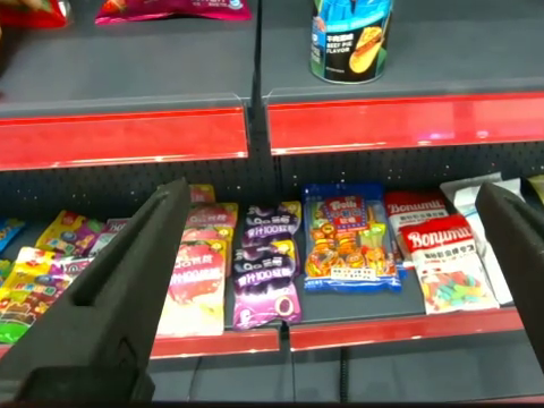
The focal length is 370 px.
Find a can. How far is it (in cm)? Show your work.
Pixel: (349, 37)
Edge pixels: (312, 41), (387, 41)
Size in pixels = 387 − 312 = 75 px
True size ≈ 5.9 cm
Distance = focal length × true size ÷ size in pixels = 370 × 5.9 ÷ 75 = 29.1 cm
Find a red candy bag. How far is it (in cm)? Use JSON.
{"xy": [27, 17], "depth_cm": 39.5}
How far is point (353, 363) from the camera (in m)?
0.94
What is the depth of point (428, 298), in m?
0.61
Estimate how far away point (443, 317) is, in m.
0.61
